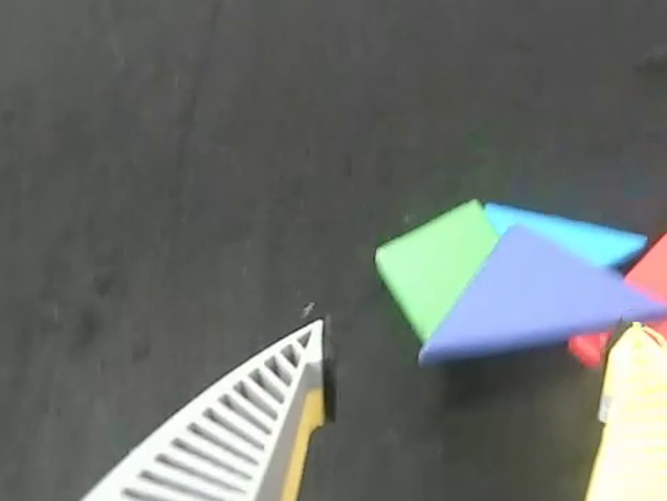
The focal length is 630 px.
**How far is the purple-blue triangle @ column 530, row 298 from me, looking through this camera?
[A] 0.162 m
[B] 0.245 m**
[A]

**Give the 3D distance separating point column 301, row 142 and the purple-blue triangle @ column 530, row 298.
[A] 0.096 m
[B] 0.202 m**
[A]

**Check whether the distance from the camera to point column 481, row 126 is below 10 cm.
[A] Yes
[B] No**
[B]

